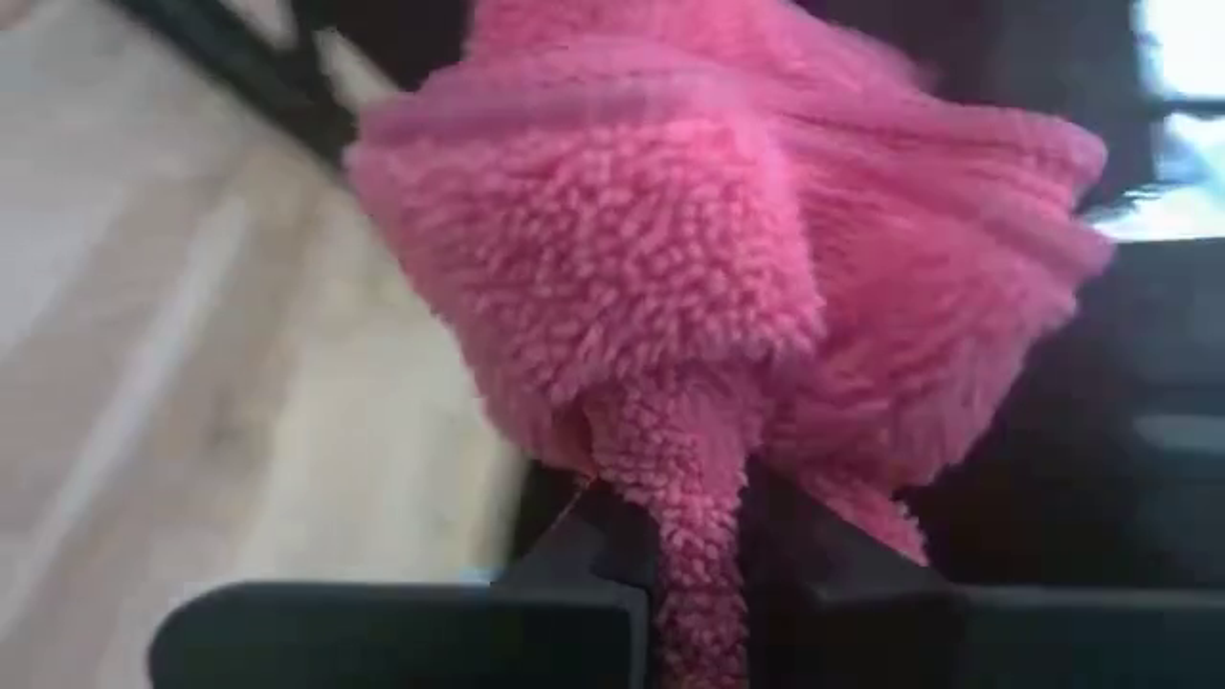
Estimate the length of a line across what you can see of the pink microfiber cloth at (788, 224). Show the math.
Physical span ≈ 8.1 cm
Edge pixels: (493, 419), (964, 108)
Span in the image = √((964 − 493)² + (419 − 108)²) = 564 px
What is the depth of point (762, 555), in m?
0.067
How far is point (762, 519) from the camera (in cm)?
7.2
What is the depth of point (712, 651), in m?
0.073
